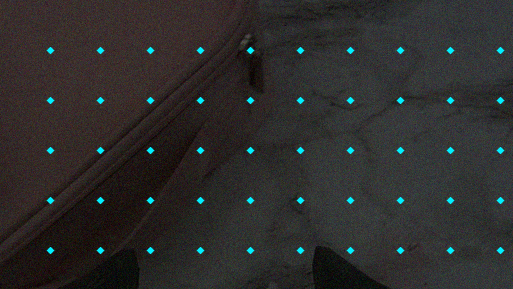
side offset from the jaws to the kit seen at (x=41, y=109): Left: 8 cm
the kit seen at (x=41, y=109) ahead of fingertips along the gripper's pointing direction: 7 cm
